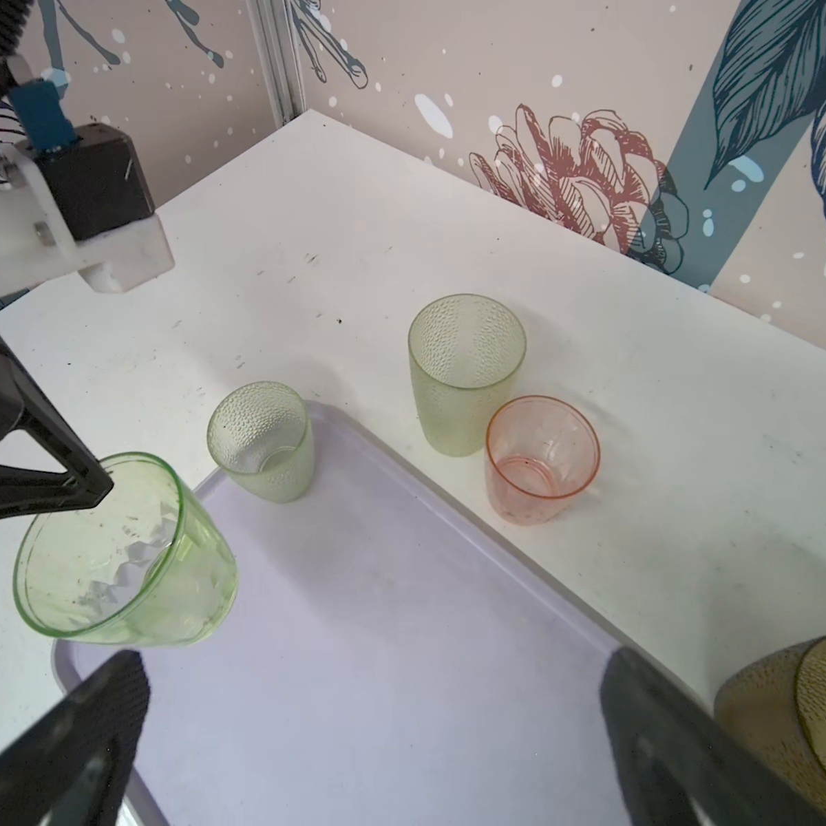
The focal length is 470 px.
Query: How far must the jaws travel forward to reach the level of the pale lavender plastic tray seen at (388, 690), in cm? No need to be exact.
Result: Something like 14 centimetres.
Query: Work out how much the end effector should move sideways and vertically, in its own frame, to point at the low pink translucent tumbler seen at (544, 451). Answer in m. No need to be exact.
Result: Go 0.14 metres to the right and 0.11 metres down.
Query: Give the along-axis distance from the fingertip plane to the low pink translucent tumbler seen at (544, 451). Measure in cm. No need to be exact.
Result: 25 centimetres along the approach axis.
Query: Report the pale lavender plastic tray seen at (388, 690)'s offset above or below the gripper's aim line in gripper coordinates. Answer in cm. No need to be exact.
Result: In the end effector's frame, the vertical correction needed to align with the pale lavender plastic tray seen at (388, 690) is 21 centimetres down.
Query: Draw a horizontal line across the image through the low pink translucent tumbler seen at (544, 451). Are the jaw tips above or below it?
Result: The jaw tips appear below the low pink translucent tumbler seen at (544, 451) in the image.
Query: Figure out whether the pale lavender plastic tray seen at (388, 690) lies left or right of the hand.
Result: Hmm, right.
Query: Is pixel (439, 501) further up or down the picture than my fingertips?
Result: Pixel (439, 501) is further up in the picture.
